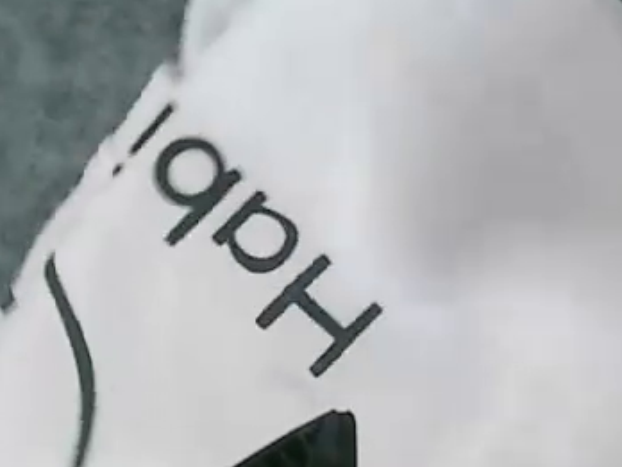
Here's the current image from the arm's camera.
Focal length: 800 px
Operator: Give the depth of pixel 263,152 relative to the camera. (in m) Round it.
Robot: 0.17m
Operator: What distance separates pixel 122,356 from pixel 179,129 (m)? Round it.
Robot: 0.05m
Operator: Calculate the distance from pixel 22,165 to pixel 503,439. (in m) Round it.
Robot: 0.12m
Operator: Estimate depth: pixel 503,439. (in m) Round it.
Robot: 0.18m
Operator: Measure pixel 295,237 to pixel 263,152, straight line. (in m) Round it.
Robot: 0.02m
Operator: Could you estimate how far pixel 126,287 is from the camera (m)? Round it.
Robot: 0.18m
